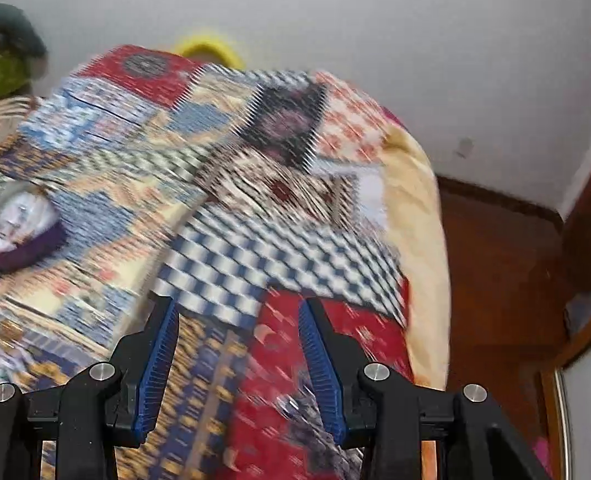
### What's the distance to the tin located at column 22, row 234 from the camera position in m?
0.253m.

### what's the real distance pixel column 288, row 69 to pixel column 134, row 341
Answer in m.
1.426m.

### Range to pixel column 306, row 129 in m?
0.617m.

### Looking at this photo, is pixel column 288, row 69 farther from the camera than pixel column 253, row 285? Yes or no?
Yes.

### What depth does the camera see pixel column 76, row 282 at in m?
0.229m.

